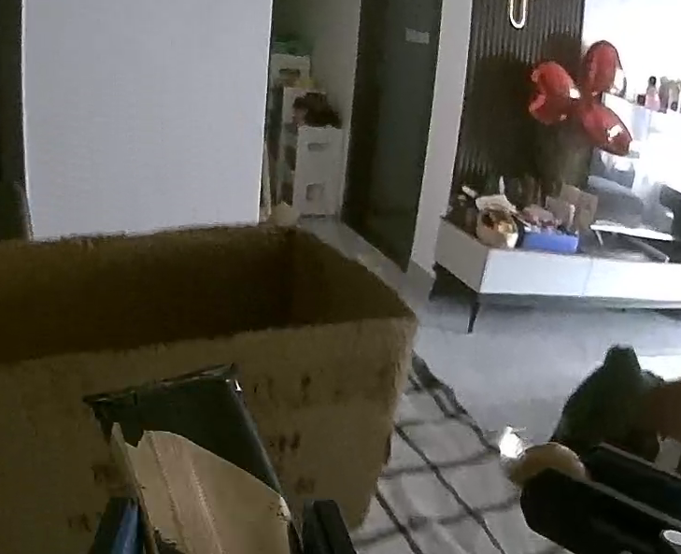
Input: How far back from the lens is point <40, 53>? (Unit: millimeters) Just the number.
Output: 1137
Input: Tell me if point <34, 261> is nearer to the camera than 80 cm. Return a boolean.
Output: true
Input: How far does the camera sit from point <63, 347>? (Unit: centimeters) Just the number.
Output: 33.9
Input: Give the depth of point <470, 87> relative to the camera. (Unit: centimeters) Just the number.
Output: 243.7
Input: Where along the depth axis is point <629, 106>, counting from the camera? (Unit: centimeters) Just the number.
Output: 273.4
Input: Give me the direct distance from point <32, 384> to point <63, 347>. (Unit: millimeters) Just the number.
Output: 154
